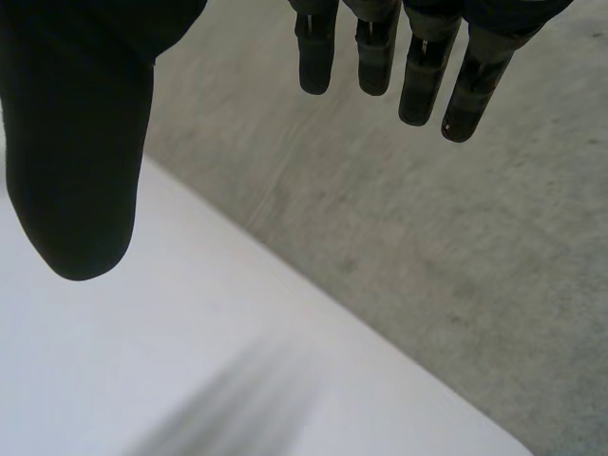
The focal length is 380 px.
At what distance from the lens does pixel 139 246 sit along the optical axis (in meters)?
0.527

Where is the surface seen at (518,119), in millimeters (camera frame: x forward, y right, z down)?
(564, 330, -160)

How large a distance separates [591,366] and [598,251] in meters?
0.181

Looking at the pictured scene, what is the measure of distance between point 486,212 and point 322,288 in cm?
31.3

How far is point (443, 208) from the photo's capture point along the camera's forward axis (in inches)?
24.30

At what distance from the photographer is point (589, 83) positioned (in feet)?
1.731

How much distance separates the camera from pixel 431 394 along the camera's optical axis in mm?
592

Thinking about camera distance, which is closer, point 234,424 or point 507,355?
point 234,424

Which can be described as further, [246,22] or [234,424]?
[246,22]

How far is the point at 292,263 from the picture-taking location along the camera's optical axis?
72.4cm

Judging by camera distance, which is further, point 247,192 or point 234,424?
point 247,192

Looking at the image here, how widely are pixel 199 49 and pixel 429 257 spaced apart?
593 millimetres

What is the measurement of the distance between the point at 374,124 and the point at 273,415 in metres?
0.472

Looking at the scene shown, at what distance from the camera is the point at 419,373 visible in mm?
629

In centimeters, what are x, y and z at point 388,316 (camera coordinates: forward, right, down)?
(67.2, 15.7, 16.5)

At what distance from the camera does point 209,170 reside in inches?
30.19

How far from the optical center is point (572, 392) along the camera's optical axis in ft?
1.924

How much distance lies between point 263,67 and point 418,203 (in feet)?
1.239

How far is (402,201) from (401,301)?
17.6cm

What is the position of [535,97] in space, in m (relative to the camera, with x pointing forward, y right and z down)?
(0.552, 0.350, -0.190)

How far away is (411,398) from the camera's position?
0.552 meters
